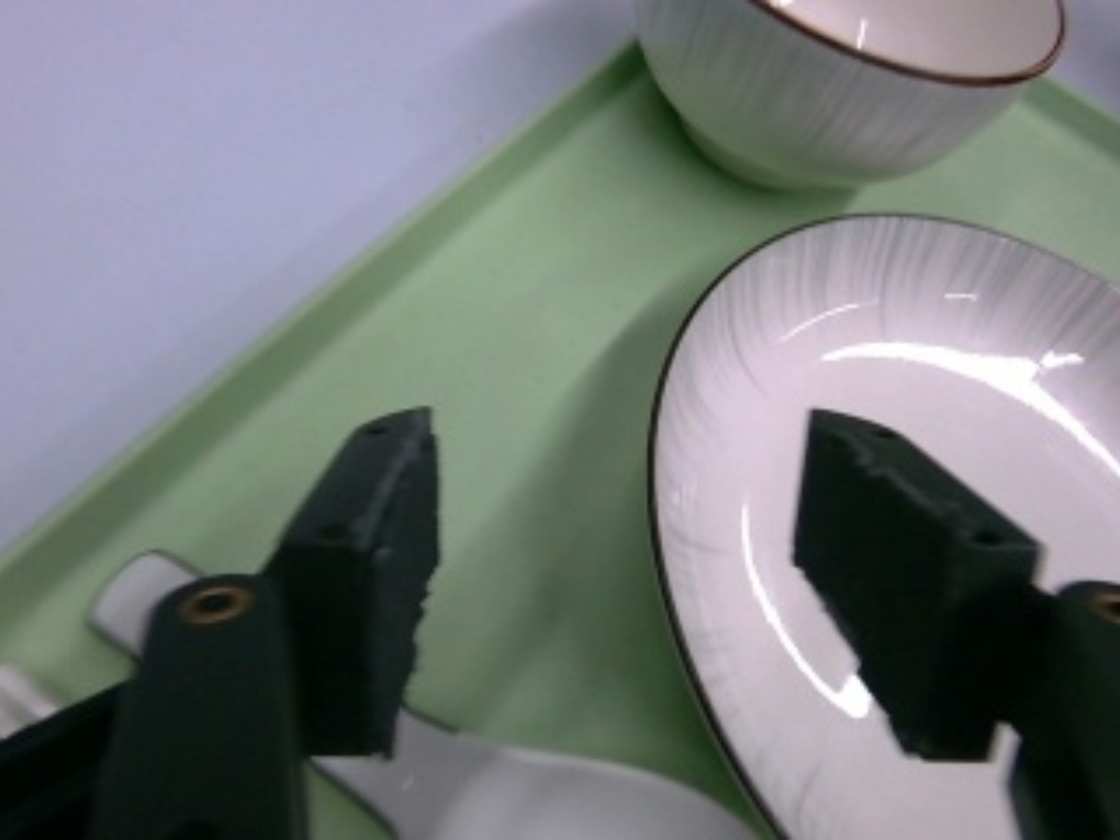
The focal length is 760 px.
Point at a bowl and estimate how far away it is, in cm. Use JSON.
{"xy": [845, 68], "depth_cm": 17.0}
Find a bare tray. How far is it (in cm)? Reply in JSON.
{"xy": [512, 299], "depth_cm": 19.6}
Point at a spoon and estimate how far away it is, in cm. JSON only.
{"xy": [547, 799], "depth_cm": 14.2}
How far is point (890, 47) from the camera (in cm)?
23.6
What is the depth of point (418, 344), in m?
0.184
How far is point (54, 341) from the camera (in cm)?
16.6
